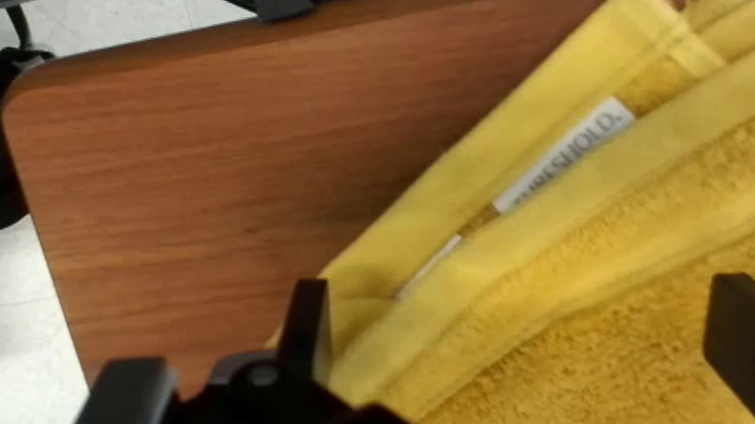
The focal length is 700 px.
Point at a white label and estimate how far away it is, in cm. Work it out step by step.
Position in the image: (611, 117)
Endpoints: (498, 212), (624, 106)
Span in the image = sqrt((624 - 498)^2 + (212 - 106)^2) = 165 px
Real span ≈ 4.0 cm
Depth = focal length * real span / span in the image = 700 * 4.0 / 165 = 17.0 cm
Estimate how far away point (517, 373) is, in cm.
19.5
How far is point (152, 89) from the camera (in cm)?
20.4
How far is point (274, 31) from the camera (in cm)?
19.6
